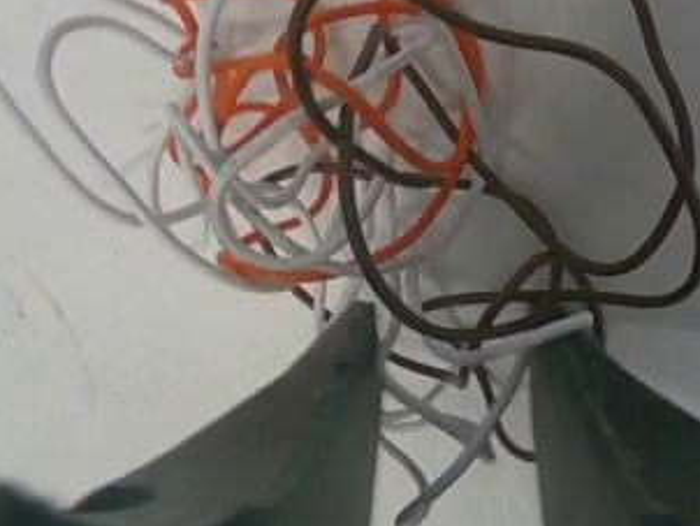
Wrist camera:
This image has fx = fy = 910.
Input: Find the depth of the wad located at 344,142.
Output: 13.3 cm
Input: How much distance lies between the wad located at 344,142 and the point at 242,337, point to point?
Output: 7.8 cm
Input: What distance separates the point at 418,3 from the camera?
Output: 13.1 cm
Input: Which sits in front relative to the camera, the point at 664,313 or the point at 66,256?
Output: the point at 664,313
